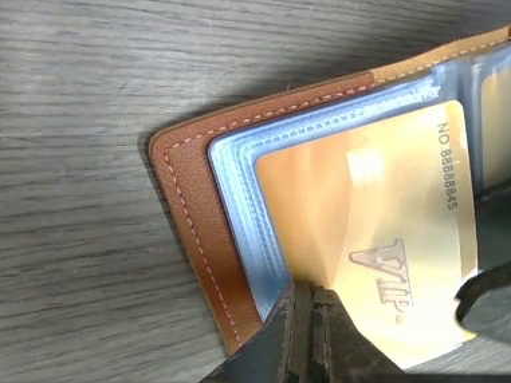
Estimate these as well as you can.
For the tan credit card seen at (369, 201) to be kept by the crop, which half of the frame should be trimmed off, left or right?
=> Left
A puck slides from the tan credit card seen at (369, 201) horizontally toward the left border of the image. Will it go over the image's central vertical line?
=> Yes
